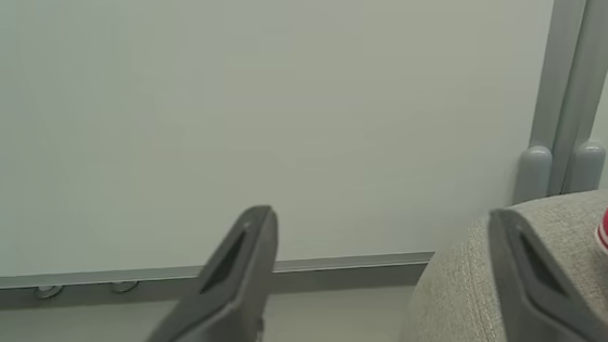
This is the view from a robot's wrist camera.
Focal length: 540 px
> Answer this for the image: pixel (x=413, y=66) closer to the camera than pixel (x=592, y=230)? Return a boolean.
False
> What distance is pixel (x=544, y=144) from the camera at, in centimeters? Tell me briefly.
The depth at pixel (x=544, y=144) is 60.3 centimetres.
> In this picture, how far from the camera is pixel (x=237, y=306), in centimeters? Tell me briefly.
From the lens, pixel (x=237, y=306) is about 8.6 centimetres away.
> Is pixel (x=20, y=291) further away from the camera than pixel (x=437, y=200)? Return a boolean.
True
> Give me the range from the camera to pixel (x=394, y=299). Report lengths in centimeters. Tell me briefly.
Pixel (x=394, y=299) sits 73.2 centimetres from the camera.
